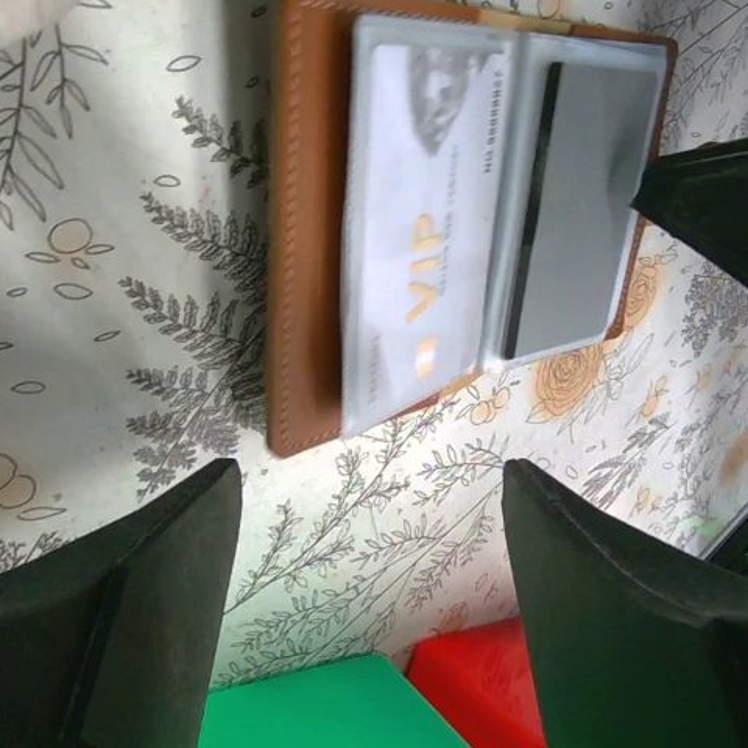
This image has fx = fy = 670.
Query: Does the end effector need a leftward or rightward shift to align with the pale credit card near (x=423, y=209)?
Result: Right.
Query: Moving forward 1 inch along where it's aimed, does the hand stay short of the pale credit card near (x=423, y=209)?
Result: Yes.
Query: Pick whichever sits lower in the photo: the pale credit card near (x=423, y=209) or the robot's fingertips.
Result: The robot's fingertips.
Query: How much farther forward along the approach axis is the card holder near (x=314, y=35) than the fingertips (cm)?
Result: 5.1 centimetres.
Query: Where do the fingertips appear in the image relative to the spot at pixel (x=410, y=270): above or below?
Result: Below.
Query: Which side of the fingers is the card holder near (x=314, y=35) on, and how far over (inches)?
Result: Left 0.4 inches.
